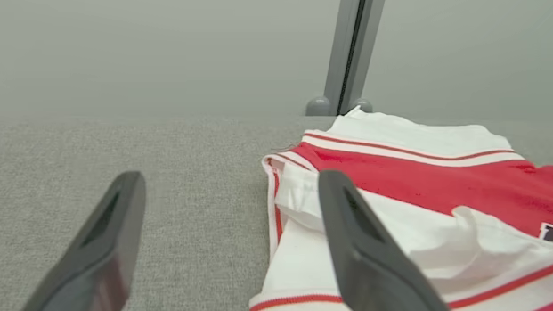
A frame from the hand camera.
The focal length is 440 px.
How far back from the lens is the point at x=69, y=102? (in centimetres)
67.5
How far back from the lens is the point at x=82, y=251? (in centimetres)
7.7
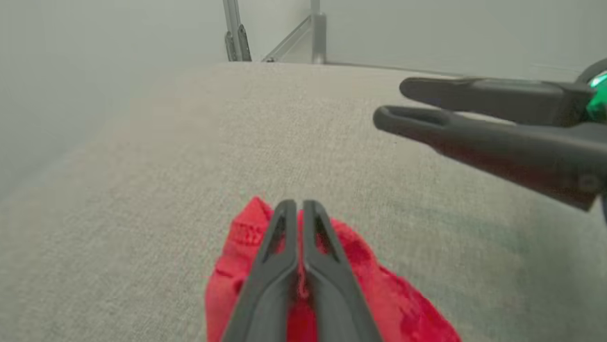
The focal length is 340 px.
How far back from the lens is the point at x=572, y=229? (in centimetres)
22.4
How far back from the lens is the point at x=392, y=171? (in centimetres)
27.4
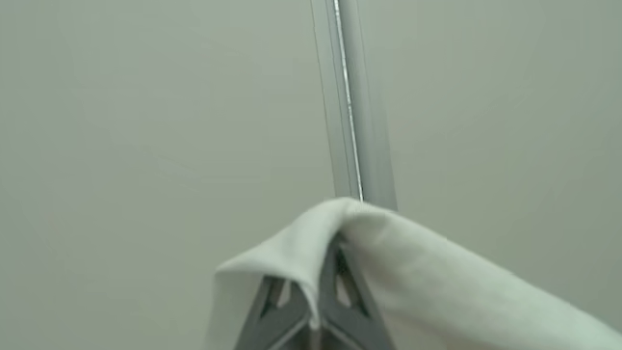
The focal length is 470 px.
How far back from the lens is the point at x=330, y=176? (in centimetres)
54.6
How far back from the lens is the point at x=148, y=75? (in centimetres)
50.3
